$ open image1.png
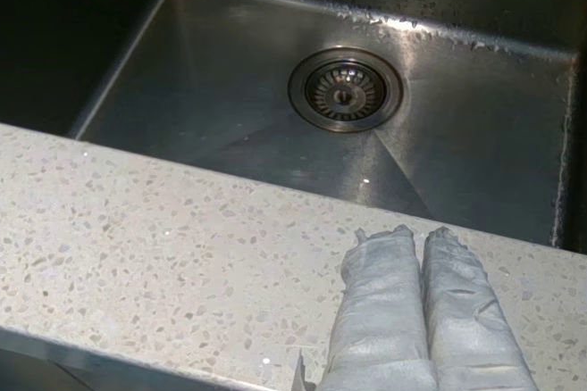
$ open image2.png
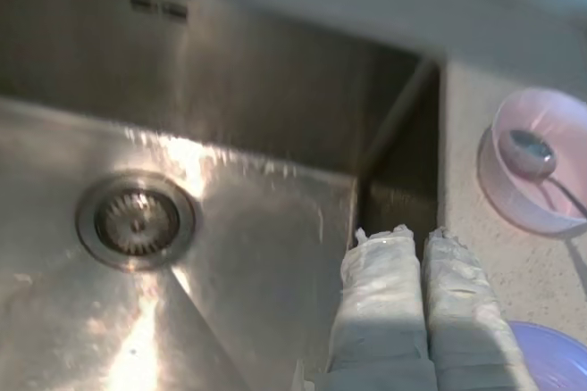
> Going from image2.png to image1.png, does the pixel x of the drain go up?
yes
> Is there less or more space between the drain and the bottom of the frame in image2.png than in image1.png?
less
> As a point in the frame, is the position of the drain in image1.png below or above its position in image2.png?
above
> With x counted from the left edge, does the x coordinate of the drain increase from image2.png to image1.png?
yes
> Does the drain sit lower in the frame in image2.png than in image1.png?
yes
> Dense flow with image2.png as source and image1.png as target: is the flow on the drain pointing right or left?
right
